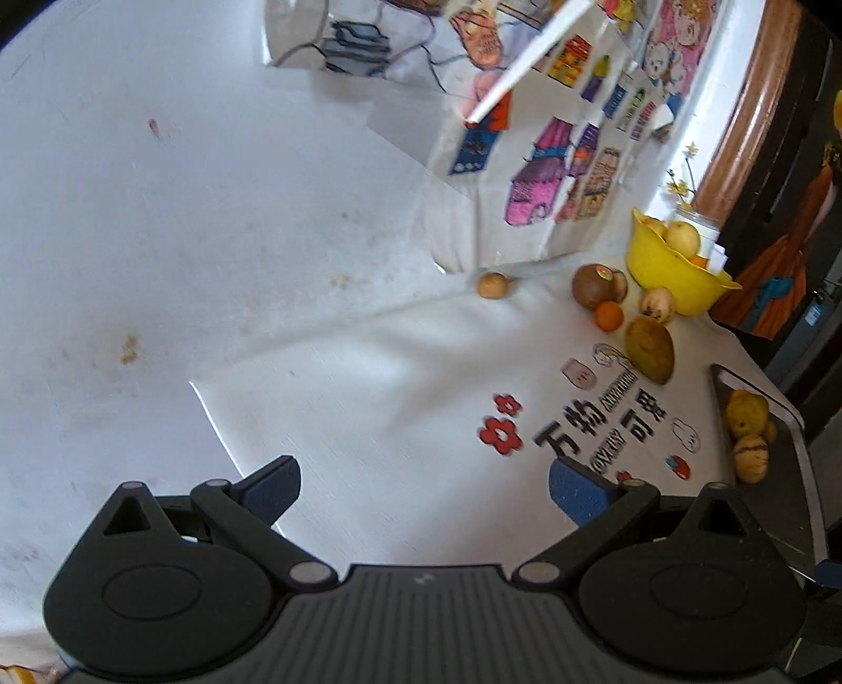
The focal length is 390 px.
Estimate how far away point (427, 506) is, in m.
0.20
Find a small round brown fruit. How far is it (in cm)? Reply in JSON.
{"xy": [492, 285], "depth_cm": 35.9}
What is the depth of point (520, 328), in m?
0.36
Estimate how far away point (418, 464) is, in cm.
21.9
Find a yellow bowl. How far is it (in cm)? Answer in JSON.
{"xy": [656, 264], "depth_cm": 49.3}
